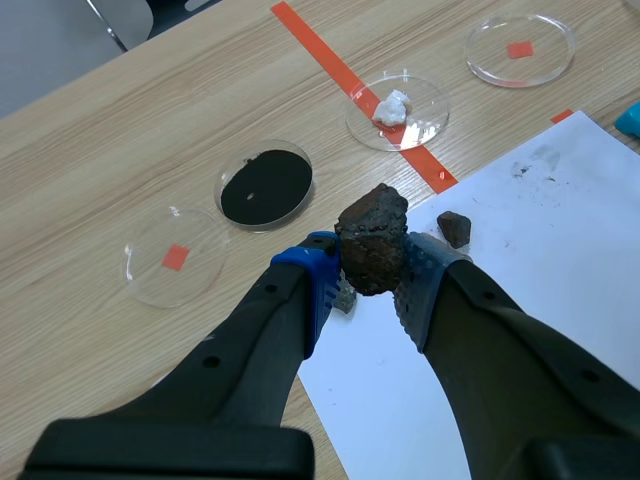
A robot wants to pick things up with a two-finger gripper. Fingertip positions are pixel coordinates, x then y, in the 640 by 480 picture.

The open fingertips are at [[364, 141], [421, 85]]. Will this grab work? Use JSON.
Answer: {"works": true}

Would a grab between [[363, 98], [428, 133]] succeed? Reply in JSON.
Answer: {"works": true}

